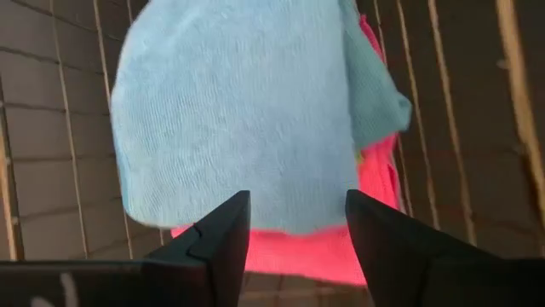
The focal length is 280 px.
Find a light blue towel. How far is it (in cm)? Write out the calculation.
Location: (230, 111)
Edge pixels: (112, 116), (409, 116)
Size in the image = 409 − 112 = 297 px
Physical size ≈ 16.1 cm
Distance = focal length × physical size ÷ size in the image = 280 × 16.1 ÷ 297 = 15.2 cm
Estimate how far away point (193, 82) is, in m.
0.144
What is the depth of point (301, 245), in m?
0.144
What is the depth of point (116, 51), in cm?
25.6
